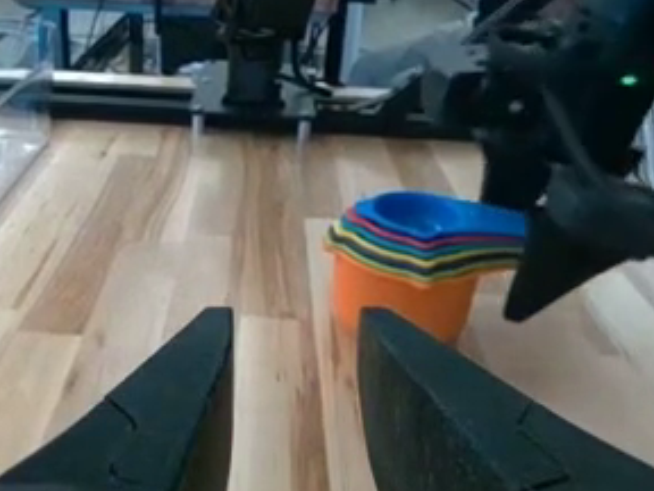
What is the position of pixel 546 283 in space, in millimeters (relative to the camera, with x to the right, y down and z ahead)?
(109, 18, 388)

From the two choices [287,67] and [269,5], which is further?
[287,67]

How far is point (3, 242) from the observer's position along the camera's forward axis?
489 millimetres

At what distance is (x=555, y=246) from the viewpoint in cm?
37.1

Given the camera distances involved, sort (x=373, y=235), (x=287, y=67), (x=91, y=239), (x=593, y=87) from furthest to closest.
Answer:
(x=287, y=67) → (x=91, y=239) → (x=373, y=235) → (x=593, y=87)

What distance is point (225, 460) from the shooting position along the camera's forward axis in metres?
0.09

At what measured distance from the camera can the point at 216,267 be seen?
493 mm

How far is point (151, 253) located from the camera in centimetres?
49.9

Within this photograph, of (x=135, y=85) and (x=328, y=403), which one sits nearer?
(x=328, y=403)

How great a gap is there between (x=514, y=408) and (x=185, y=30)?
71.87 inches

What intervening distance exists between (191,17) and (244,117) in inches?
41.60

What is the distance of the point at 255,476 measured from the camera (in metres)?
0.33

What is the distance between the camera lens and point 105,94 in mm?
765

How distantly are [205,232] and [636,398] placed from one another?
295 millimetres

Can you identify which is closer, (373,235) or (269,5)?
(373,235)

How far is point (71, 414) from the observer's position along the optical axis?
0.35m

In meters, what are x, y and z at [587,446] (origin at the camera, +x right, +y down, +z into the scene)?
(0.023, 0.018, 0.070)

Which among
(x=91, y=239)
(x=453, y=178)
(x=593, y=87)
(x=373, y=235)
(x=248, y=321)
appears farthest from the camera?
(x=453, y=178)

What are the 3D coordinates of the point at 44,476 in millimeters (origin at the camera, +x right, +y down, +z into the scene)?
(-23, 19, 58)

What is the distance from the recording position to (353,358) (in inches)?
16.44

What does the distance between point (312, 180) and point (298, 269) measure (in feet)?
0.52

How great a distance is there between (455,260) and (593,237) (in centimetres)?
7.9

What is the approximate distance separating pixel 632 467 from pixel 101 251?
1.526 feet
